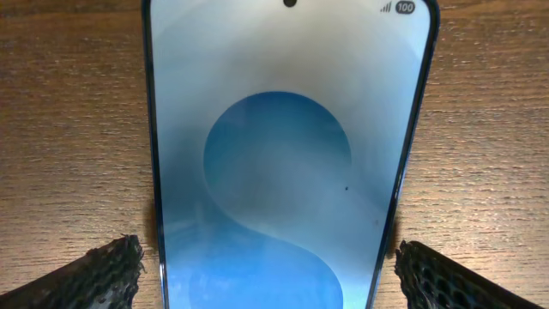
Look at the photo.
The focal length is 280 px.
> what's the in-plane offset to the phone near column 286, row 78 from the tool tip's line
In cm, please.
0.4 right; 5.6 up
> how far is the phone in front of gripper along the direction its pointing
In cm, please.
1.3
